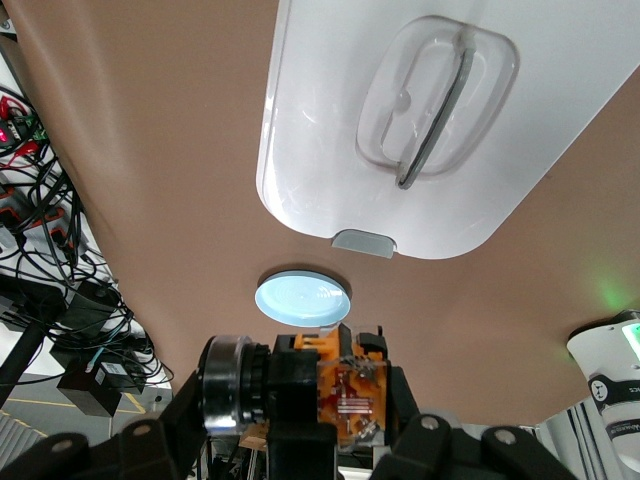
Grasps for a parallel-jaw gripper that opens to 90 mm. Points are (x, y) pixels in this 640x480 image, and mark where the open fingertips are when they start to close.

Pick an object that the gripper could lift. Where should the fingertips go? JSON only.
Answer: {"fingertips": [[399, 108], [452, 131]]}

